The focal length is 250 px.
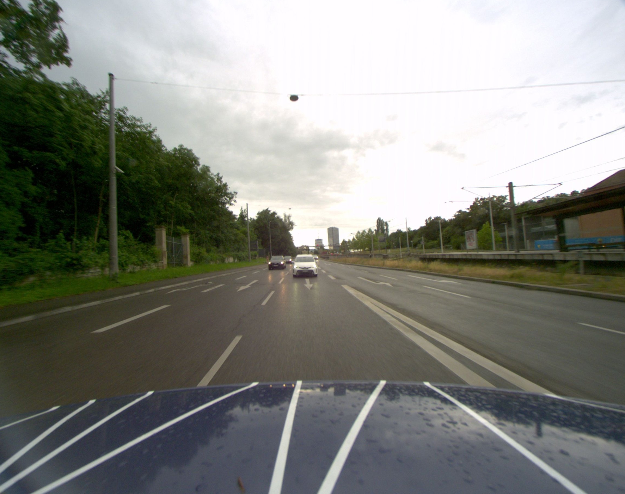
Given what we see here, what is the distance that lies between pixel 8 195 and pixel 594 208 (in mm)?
30875

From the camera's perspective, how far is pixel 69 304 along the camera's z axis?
8622 millimetres

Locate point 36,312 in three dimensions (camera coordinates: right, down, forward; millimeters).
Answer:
(-8851, 2091, 7381)

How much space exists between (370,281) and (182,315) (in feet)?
33.4

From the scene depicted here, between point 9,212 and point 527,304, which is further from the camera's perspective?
point 9,212

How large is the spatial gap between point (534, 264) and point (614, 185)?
35826 millimetres

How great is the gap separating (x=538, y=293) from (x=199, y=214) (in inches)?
1394

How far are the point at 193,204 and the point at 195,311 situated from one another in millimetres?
31863

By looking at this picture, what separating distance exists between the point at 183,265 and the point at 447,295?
24.1 meters

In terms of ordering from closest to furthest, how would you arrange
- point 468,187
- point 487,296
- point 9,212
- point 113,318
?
point 113,318
point 487,296
point 9,212
point 468,187

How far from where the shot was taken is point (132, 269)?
16.6 metres

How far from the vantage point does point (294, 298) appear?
944cm

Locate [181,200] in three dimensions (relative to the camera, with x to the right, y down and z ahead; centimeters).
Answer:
(-1816, -636, 3352)

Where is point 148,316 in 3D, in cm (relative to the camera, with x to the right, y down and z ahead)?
(-486, 206, 698)

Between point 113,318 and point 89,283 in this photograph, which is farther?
point 89,283

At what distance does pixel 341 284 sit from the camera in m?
13.5

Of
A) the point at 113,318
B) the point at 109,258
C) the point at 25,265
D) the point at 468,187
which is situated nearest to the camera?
the point at 113,318

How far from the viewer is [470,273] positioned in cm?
1429

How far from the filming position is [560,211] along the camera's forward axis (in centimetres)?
1626

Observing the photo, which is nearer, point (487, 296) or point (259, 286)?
point (487, 296)

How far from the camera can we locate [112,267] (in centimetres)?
1257

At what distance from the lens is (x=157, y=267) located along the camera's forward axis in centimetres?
1971

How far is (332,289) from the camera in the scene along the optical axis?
1164cm
